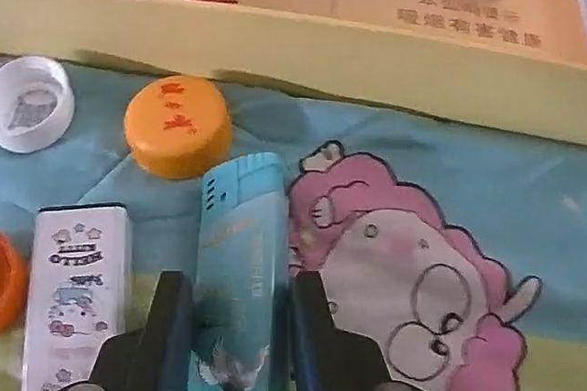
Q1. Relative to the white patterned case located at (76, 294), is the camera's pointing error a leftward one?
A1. no

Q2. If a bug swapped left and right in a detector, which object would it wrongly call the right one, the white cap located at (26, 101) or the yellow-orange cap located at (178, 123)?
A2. the white cap

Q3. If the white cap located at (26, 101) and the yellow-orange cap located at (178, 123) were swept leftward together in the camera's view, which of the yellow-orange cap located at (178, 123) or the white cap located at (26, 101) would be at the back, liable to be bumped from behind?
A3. the yellow-orange cap

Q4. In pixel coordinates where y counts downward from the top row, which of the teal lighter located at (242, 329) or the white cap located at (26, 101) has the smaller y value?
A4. the white cap

